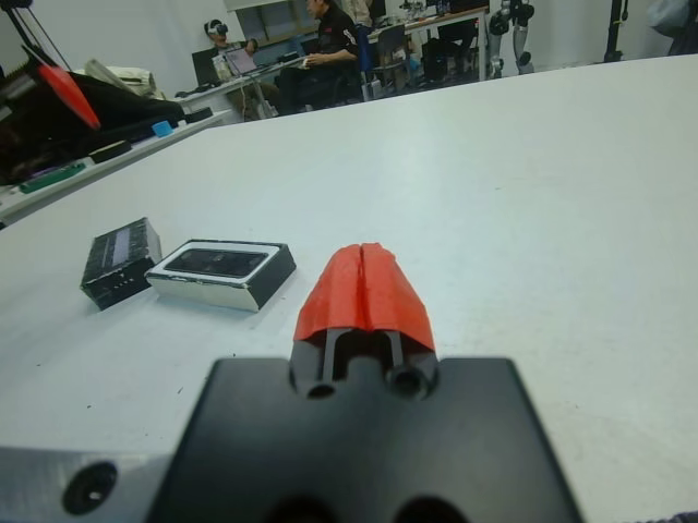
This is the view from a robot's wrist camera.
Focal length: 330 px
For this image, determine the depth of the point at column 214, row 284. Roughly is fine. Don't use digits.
two hundred sixteen millimetres
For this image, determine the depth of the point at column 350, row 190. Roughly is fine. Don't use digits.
three hundred thirty-eight millimetres
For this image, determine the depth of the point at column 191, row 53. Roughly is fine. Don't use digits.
two thousand eight hundred seventy millimetres
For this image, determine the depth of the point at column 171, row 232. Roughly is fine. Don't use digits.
three hundred fifty-nine millimetres
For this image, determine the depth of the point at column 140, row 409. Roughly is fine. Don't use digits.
one hundred sixty-nine millimetres
